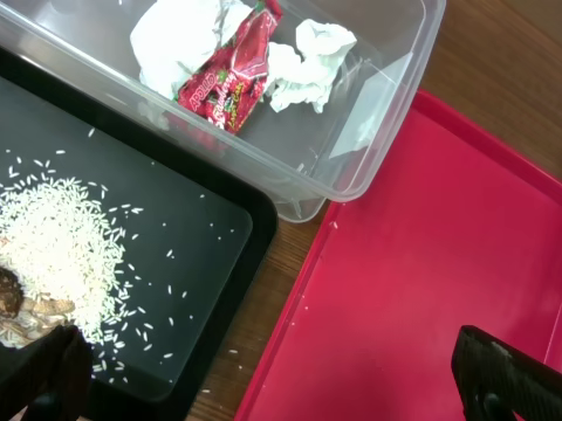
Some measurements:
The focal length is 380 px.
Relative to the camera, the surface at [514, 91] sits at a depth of 42.2 cm.
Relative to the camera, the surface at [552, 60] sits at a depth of 44.4 cm.
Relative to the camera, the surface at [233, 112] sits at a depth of 29.9 cm.
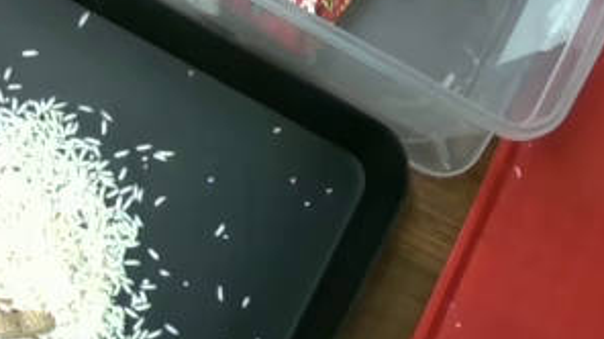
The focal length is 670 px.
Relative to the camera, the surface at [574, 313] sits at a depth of 32.5 cm.
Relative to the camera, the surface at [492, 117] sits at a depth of 22.1 cm.
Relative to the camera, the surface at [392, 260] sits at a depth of 31.7 cm.
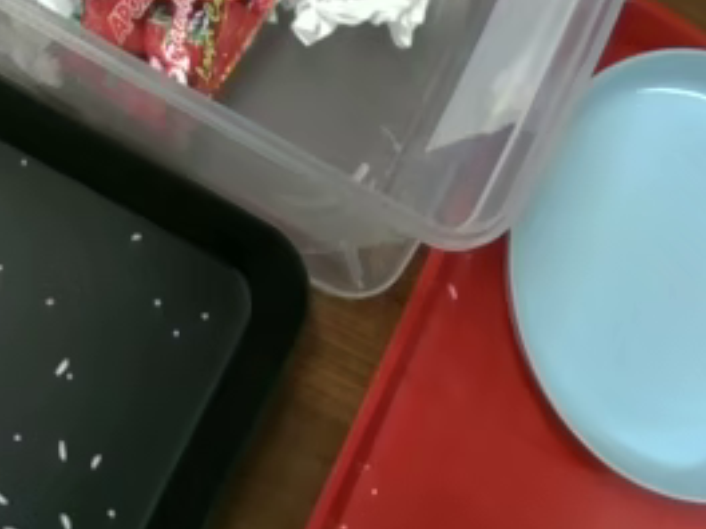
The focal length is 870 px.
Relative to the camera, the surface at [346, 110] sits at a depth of 33.2 cm.
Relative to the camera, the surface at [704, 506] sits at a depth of 37.1 cm.
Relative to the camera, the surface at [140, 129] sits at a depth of 25.8 cm.
